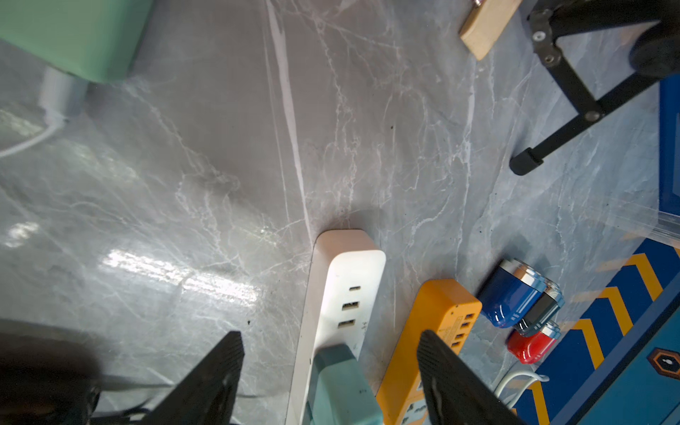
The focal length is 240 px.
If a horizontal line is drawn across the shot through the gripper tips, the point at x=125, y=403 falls below it.
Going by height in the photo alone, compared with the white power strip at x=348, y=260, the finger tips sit lower.
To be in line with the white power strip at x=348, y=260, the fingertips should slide 0.4 inches to the right.
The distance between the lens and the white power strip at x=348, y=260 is 5.4 inches.
